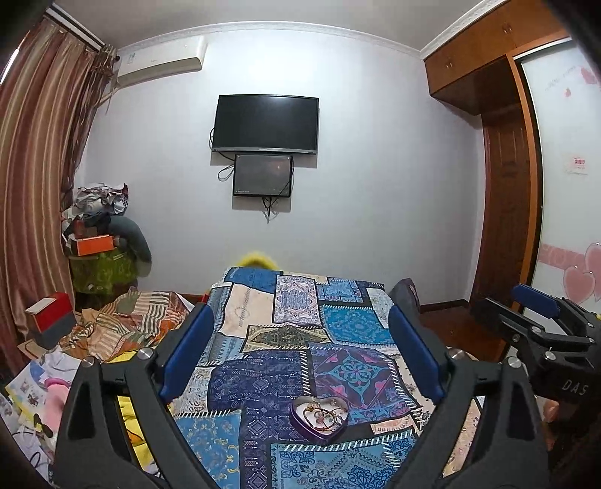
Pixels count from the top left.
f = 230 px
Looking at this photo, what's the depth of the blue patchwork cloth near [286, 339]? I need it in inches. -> 23
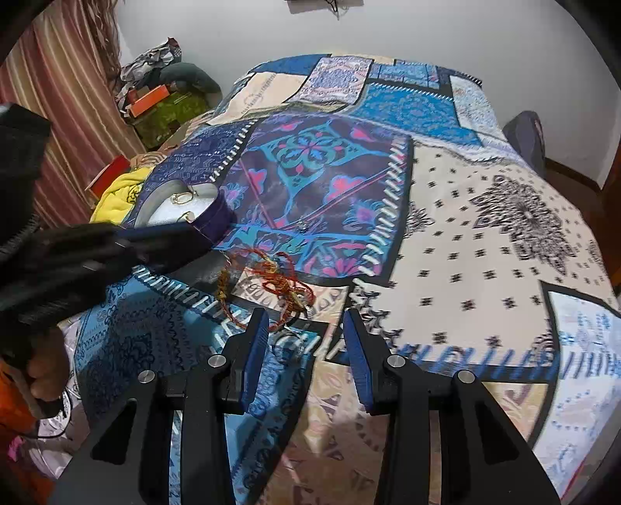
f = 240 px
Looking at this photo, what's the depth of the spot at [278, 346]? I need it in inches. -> 6
